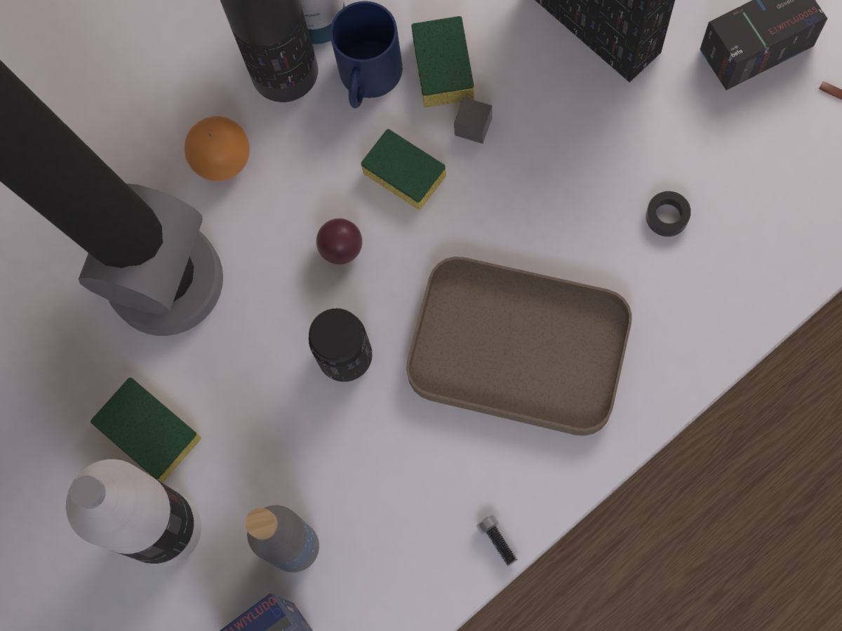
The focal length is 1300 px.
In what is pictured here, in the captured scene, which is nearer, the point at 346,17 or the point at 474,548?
the point at 474,548

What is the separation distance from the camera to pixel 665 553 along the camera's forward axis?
2298 mm

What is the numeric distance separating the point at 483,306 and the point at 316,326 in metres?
0.221

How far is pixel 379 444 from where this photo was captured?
5.098 ft

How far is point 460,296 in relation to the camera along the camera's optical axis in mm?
1596

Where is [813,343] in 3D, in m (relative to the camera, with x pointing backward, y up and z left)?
(-2.387, -0.051, -0.718)

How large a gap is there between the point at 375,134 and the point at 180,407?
0.423 meters

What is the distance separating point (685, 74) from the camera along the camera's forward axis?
1.664m

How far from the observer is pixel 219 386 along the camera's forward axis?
1584mm

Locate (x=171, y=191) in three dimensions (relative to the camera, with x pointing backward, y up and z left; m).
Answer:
(-1.658, 0.158, 0.317)

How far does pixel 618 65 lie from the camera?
5.420 feet

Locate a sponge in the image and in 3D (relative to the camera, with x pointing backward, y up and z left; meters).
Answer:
(443,61), at (-1.642, 0.320, -0.028)

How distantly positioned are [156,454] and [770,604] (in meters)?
1.221

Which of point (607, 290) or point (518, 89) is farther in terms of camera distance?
point (518, 89)

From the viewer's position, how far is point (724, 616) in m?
2.263

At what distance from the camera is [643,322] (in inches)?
62.12

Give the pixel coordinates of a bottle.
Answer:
(132, 514)

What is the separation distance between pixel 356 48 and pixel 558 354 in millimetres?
482
